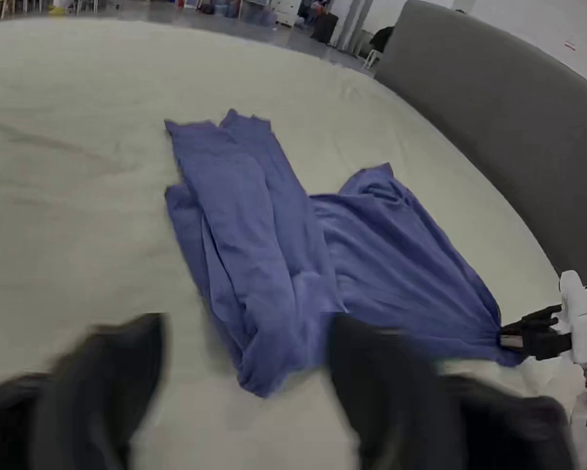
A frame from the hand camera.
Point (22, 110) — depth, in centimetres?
I'd estimate 26 centimetres.
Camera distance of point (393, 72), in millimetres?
1193 millimetres.
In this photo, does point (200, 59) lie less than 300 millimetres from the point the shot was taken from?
no
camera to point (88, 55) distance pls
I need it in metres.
Estimated at 0.45 metres.
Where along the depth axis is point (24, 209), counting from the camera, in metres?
Estimated at 0.19 metres.
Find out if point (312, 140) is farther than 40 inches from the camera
no
